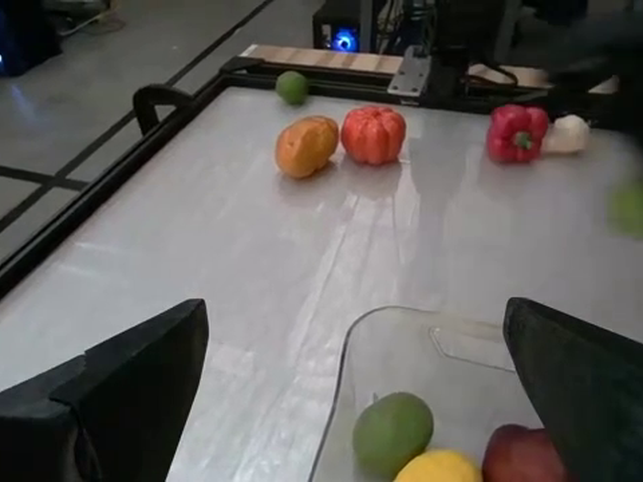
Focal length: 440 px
Work out how far the surface at (588, 372) is from the camera's viewpoint. Reply in plain English. -> Measured from the camera, the surface at (588, 372) is 7.8 cm away.
Along the optical axis, what's the offset from the surface at (402, 406) to the surface at (438, 238)? Reply in plain English. -> The additional distance from the camera to the surface at (438, 238), beyond the surface at (402, 406), is 17.2 cm.
Along the optical axis, what's the offset from the surface at (60, 139) to the surface at (154, 78)? Reply in plain English. -> The extra depth of the surface at (154, 78) over the surface at (60, 139) is 54.4 cm.
Would you say the surface at (50, 340) sits under 20 cm away from the camera? Return a boolean. -> False
What's the depth to the surface at (342, 159)? Reply in plain English. -> From the viewpoint of this photo, the surface at (342, 159) is 56.8 cm away.
Estimate the real-world distance between the surface at (402, 406) and the surface at (438, 238). Reply in plain English. -> The straight-line distance between the surface at (402, 406) and the surface at (438, 238) is 21.6 cm.
How far do you reckon the surface at (154, 78) is from the surface at (60, 139)? Reply in plain English. -> Between the surface at (154, 78) and the surface at (60, 139), the distance is 82.9 cm.
